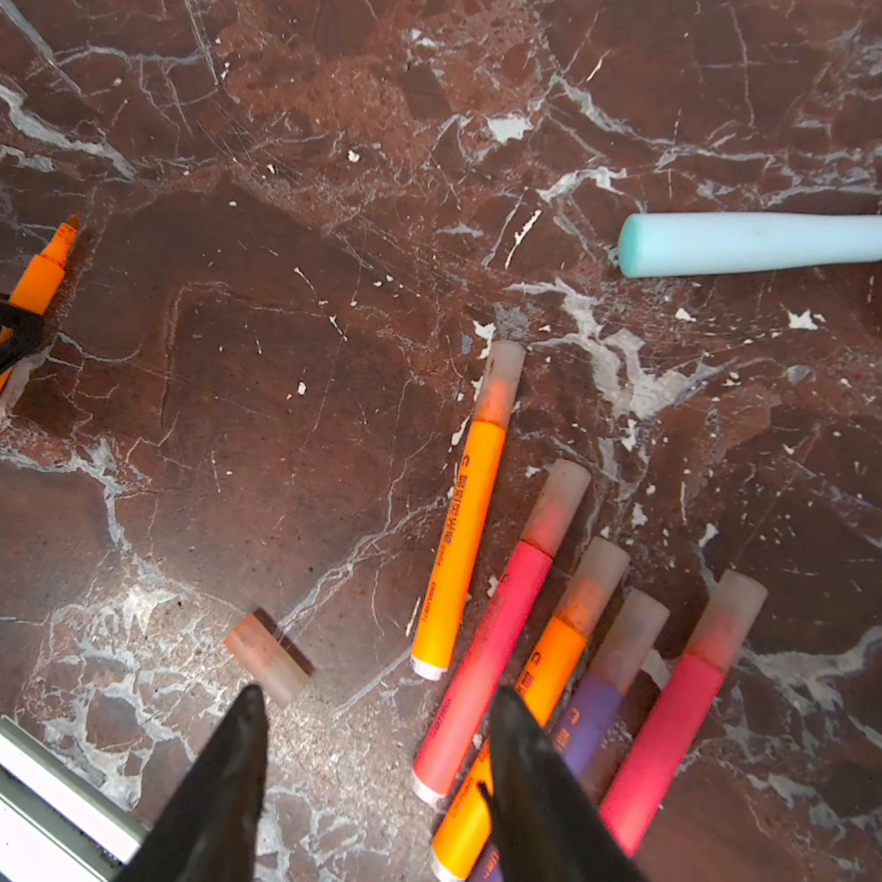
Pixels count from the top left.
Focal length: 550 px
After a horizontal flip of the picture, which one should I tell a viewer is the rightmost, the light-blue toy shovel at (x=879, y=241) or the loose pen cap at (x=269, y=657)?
the loose pen cap
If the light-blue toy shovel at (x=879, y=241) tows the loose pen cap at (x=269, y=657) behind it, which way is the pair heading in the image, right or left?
right
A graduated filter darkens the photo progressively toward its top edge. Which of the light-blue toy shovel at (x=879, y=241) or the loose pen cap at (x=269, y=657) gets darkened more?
the light-blue toy shovel
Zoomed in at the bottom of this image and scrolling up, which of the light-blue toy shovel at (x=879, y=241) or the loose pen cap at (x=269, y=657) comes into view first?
the loose pen cap
